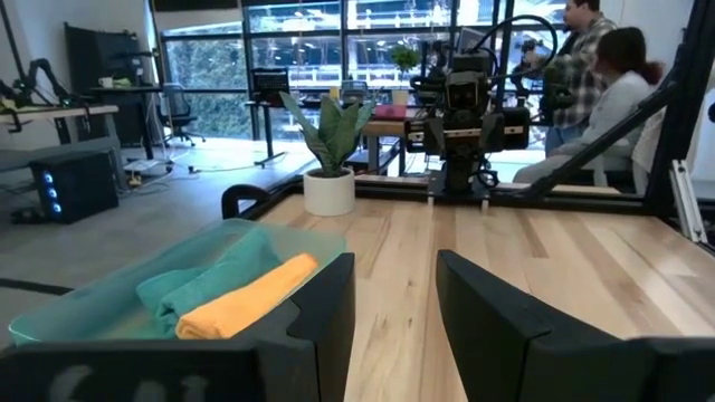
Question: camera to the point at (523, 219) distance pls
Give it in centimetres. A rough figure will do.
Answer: 63

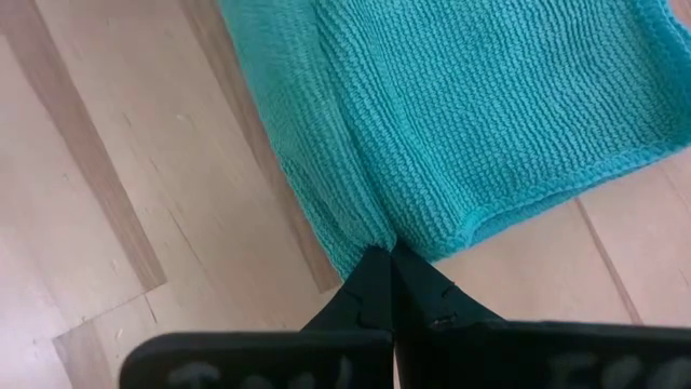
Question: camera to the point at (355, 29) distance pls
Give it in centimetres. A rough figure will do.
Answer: 11

